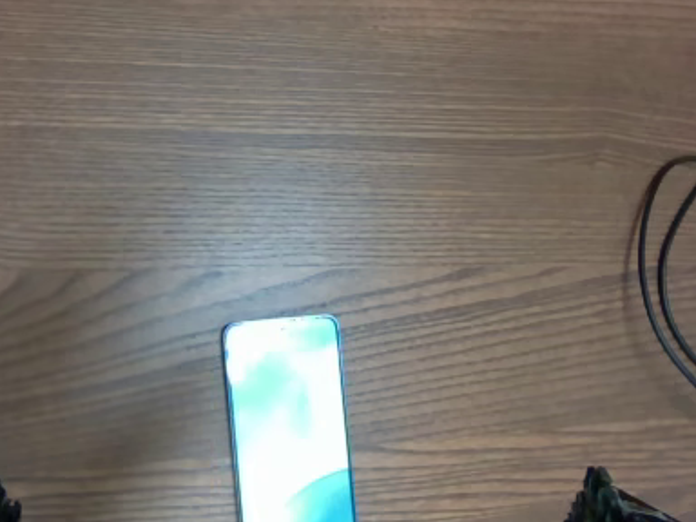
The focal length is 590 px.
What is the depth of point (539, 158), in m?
0.443
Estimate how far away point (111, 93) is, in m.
0.371
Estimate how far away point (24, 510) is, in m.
0.345
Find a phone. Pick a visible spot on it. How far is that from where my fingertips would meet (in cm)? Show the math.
Where the fingertips would meet: at (292, 510), depth ≈ 9.5 cm
Phone: at (283, 352), depth ≈ 37.8 cm
Forward = object depth − fingertip depth = 37.8 − 9.5 = 28.3 cm
Right of the fingertips ≈ -0.9 cm
Down from the fingertips ≈ -0.1 cm
Total distance = √(forward² + right² + down²) = √(28.3² + (-0.9)² + (-0.1)²) = 28.3 cm
